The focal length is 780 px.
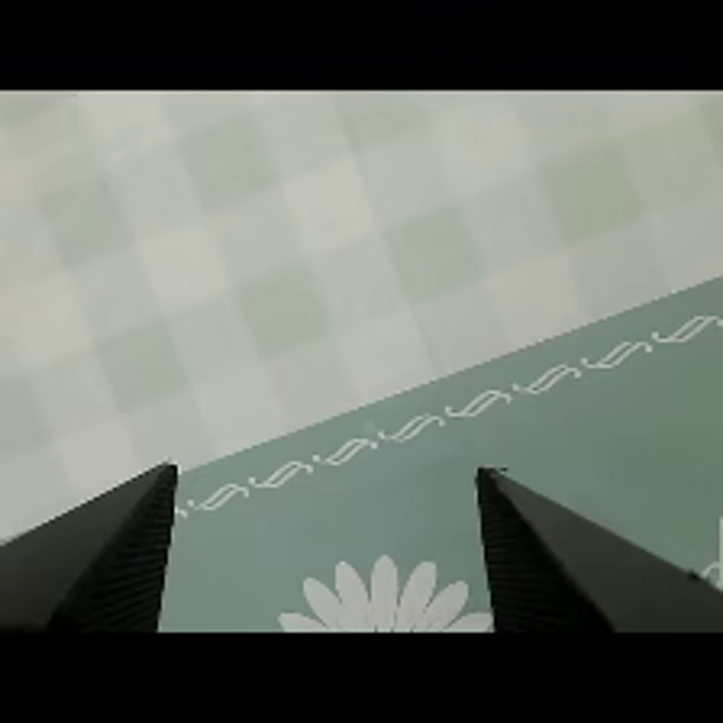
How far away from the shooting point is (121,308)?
0.40 meters

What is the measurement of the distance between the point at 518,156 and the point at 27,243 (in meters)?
0.25

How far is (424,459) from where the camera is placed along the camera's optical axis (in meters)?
0.39

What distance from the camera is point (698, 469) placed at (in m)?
0.38

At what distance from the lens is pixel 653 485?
1.247 feet

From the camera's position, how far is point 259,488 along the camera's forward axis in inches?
15.69

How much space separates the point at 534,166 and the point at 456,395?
116 millimetres

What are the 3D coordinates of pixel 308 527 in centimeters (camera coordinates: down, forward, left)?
(7.9, 39.8, 1.5)

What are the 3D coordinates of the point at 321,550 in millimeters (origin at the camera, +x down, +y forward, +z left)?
(91, 398, 8)

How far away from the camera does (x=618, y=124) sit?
36.4cm

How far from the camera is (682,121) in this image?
0.36 metres

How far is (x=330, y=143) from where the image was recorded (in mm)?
377

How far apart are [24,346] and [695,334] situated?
33.5 centimetres

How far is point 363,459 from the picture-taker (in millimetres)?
392

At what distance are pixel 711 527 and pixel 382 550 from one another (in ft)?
0.53

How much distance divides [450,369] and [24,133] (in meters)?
0.24

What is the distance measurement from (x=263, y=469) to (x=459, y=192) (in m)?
0.17

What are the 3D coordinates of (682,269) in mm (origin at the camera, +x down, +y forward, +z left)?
(-50, 369, -165)
